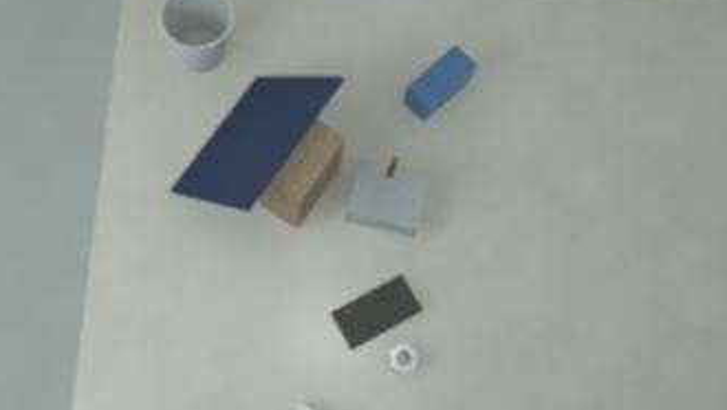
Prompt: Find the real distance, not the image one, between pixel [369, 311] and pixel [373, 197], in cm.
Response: 11.8 cm

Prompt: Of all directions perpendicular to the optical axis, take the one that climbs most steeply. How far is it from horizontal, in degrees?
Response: 19°

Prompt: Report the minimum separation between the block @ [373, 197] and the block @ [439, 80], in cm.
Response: 7.1 cm

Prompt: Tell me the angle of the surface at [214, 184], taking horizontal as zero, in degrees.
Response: 49°

